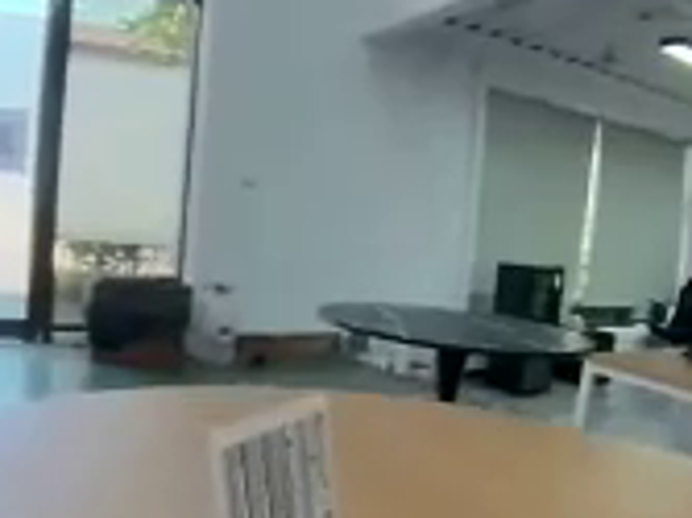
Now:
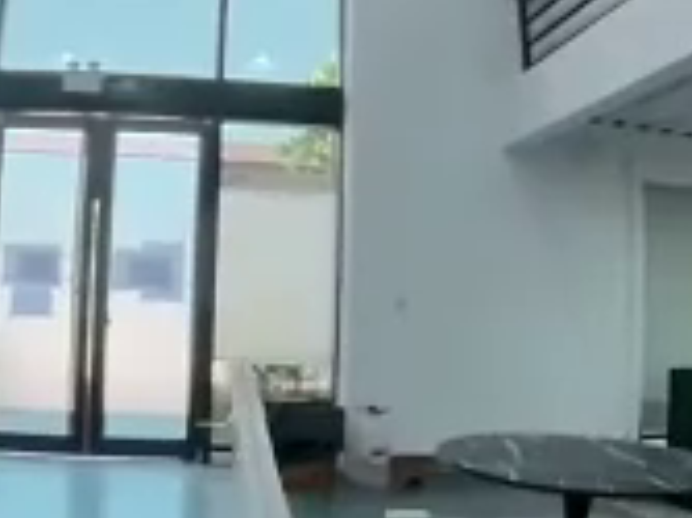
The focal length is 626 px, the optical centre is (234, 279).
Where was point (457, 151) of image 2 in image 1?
[316, 36]
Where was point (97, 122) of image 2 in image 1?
out of view
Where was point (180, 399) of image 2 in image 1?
[20, 277]
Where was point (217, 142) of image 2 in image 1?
[68, 5]
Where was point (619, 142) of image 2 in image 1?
[472, 47]
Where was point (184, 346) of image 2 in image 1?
[25, 220]
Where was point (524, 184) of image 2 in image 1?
[377, 76]
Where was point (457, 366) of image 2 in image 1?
[302, 250]
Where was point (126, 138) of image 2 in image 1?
out of view
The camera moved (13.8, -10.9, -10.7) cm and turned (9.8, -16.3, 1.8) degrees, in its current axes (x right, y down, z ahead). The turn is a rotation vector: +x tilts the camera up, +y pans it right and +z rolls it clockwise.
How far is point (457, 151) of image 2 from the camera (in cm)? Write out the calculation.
In image 1: (316, 36)
Lens distortion: too large to triangulate
Depth: about 390.2 cm
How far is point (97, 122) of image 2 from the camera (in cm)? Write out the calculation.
In image 1: out of view, so can't triangulate
Depth: about 399.8 cm
